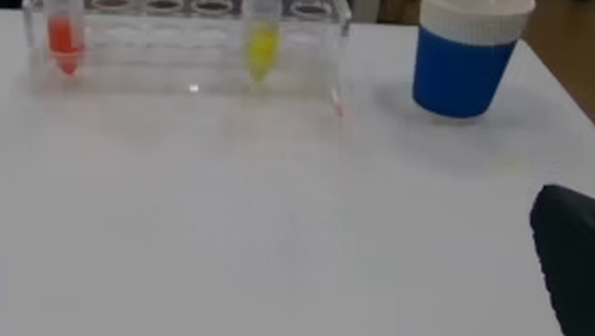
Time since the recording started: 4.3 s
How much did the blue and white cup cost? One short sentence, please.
I can't tell the cup's price from a photo.
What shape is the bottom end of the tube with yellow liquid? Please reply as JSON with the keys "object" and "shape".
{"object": "bottom end of the yellow tube", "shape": "cone"}
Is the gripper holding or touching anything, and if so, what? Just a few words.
Nothing that I can see
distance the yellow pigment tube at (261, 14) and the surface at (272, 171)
13.3 cm
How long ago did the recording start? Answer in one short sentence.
The recording started 4.3 s ago.
